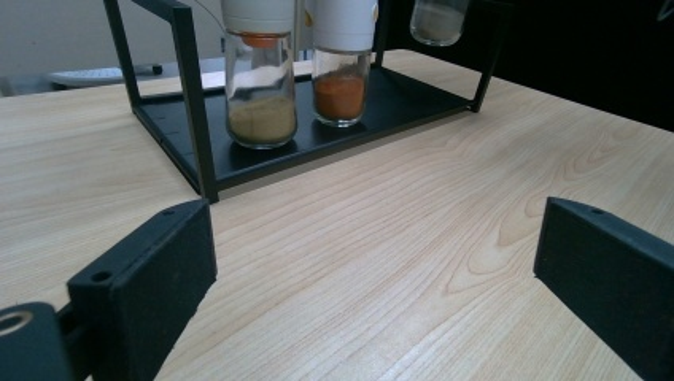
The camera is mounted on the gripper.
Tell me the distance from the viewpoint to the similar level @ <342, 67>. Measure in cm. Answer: Approx. 37.5 cm
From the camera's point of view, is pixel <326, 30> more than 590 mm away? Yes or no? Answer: No
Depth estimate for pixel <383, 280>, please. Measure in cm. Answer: Approx. 24.4 cm
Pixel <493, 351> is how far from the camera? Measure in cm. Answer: Approx. 20.6 cm
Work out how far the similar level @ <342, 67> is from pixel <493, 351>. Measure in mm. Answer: Approx. 300 mm
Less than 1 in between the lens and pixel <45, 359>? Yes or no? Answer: No
